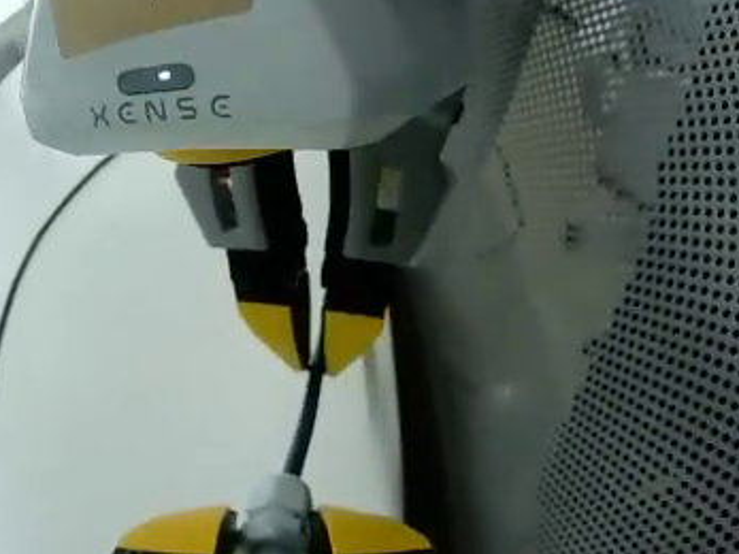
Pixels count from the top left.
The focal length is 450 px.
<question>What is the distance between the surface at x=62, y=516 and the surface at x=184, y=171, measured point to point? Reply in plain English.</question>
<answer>The distance is about 23.2cm.</answer>
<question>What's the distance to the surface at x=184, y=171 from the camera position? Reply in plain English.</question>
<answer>12.2cm, roughly.</answer>
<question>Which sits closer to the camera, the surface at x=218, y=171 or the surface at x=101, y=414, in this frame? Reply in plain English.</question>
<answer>It's the surface at x=218, y=171.</answer>
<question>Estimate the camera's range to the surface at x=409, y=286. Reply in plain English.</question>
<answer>The depth is 26.9cm.</answer>
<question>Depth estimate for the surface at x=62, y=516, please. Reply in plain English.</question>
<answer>It's roughly 19.8cm from the lens.</answer>
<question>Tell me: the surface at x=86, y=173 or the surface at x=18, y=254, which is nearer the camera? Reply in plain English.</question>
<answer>The surface at x=18, y=254, by the look of it.</answer>
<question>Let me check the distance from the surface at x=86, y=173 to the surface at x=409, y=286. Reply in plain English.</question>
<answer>It's about 39.9cm.</answer>
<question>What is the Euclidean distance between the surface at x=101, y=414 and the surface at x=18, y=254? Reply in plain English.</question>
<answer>roughly 26.4cm</answer>
